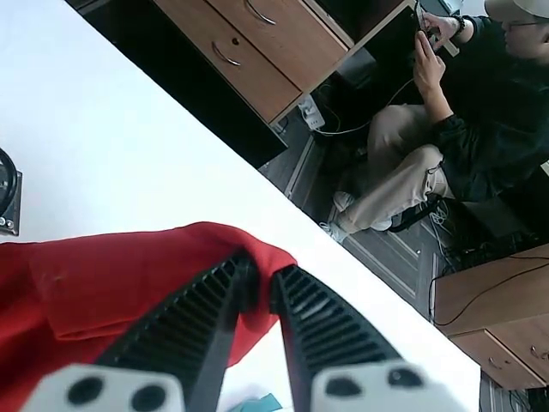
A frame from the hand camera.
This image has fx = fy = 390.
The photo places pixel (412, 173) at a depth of 1.2 metres.
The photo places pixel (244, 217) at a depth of 0.4 metres.
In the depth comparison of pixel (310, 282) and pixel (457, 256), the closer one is pixel (310, 282).
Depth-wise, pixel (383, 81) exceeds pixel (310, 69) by 0.7 metres.
